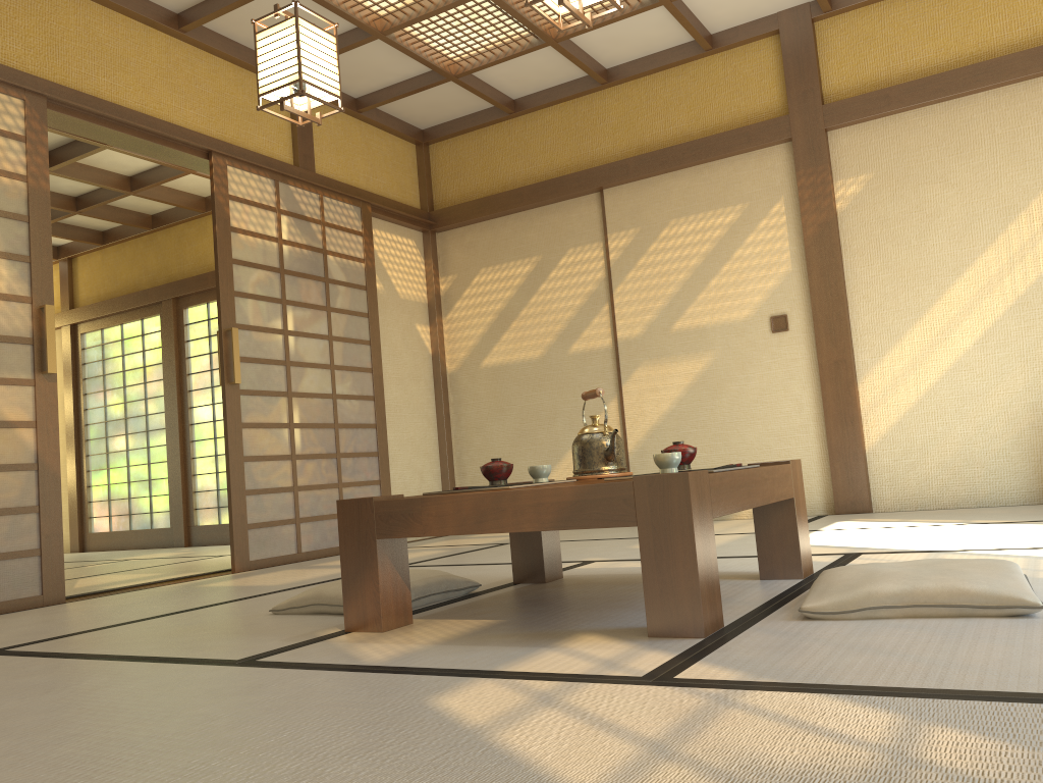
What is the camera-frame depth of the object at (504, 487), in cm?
272.0
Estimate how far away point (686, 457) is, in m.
2.485
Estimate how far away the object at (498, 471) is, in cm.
268.4
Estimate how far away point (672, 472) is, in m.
2.463
